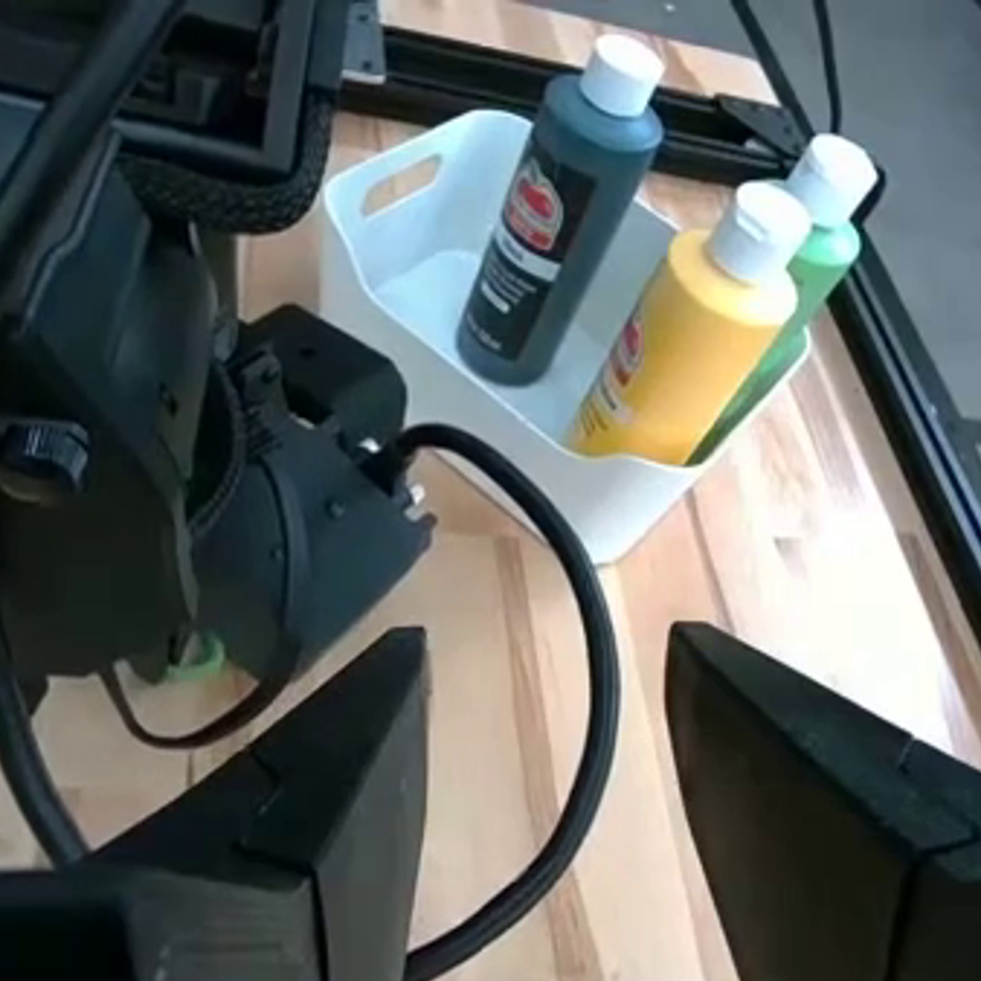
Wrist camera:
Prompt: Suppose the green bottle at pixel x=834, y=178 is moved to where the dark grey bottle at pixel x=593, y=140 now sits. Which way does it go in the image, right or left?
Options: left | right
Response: left

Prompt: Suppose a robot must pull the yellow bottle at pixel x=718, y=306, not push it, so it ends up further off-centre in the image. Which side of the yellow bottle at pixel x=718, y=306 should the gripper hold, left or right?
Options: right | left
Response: right

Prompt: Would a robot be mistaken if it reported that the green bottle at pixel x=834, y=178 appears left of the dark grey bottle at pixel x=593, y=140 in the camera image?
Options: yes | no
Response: yes

